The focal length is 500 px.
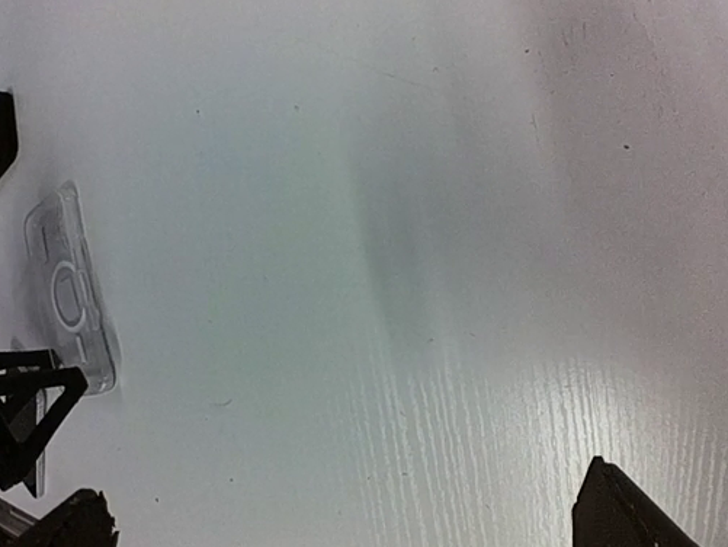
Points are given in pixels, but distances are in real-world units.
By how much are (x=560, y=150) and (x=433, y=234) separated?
6.1 cm

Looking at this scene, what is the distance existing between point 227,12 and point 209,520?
30.4 cm

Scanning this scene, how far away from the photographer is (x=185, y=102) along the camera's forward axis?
0.26 m

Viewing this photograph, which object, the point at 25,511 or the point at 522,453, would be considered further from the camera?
the point at 25,511

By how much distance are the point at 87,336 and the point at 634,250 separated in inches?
13.39

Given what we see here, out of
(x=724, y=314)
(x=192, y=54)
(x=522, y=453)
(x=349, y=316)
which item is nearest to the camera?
(x=724, y=314)

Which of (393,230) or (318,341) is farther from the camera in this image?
(318,341)

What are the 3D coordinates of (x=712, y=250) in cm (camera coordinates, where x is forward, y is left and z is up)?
(15.4, -12.9, 0.8)

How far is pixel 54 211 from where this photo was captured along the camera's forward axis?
332 millimetres

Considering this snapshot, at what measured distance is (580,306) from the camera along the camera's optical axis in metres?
0.18

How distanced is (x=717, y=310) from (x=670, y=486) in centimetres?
7.2

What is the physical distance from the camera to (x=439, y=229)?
0.20 meters

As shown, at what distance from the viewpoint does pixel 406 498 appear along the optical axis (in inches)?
8.57

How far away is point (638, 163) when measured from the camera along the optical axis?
0.539 ft

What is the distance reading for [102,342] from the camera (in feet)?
1.02

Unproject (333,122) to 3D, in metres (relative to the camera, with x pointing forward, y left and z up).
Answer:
(0.219, 0.013, 0.068)

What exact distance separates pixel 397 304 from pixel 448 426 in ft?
0.19

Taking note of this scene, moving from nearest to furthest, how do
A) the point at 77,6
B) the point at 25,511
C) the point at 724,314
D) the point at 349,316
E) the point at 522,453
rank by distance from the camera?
the point at 724,314 → the point at 522,453 → the point at 349,316 → the point at 77,6 → the point at 25,511

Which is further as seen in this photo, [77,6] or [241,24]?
[77,6]

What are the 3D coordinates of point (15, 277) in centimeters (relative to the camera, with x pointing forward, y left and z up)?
(37.4, 31.3, -0.4)

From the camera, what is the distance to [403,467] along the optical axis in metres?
0.22

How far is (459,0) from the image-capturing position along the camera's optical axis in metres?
0.19

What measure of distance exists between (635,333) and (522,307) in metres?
0.05
